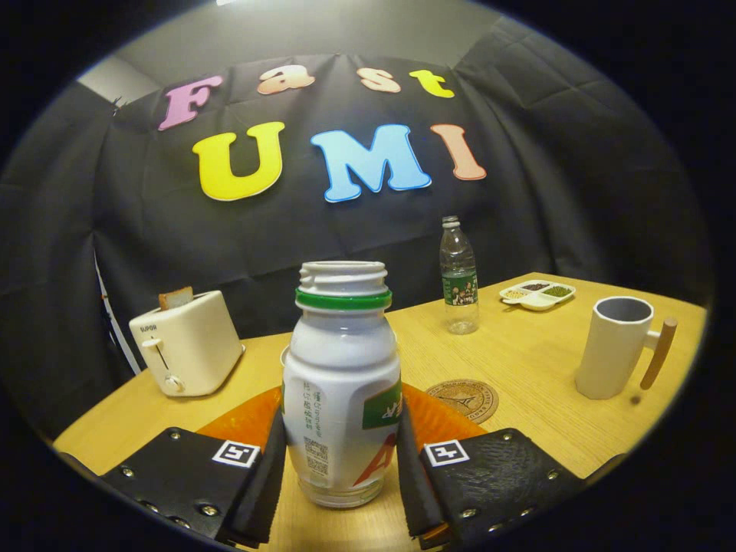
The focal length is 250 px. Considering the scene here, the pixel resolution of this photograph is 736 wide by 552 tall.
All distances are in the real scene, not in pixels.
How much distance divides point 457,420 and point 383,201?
733 mm

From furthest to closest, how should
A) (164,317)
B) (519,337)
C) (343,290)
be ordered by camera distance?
(519,337), (164,317), (343,290)

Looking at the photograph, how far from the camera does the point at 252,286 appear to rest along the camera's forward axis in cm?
67.7

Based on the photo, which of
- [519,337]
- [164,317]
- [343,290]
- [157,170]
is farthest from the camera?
[157,170]

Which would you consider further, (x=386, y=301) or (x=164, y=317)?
(x=164, y=317)

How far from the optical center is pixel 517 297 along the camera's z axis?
1.762ft

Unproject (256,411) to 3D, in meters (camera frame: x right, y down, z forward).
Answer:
(-0.052, 0.075, 0.095)

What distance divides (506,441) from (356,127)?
915 mm

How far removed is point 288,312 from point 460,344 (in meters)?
0.507

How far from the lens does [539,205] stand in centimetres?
75.9

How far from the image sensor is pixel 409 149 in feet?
2.442

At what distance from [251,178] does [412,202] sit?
508 mm

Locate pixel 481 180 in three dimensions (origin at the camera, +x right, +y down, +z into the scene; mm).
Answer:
(420, -403, 797)

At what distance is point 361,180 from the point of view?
0.723m

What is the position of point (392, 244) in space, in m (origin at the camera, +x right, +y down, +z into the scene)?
(0.074, -0.111, 0.755)

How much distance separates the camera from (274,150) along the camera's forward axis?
66.2 cm

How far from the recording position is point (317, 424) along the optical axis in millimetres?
86

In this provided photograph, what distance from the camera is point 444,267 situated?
1.315 feet

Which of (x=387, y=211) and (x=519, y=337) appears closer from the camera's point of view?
(x=519, y=337)

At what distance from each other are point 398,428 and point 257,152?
2.789 feet

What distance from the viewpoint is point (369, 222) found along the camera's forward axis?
0.738m

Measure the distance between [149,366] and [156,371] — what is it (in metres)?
0.016
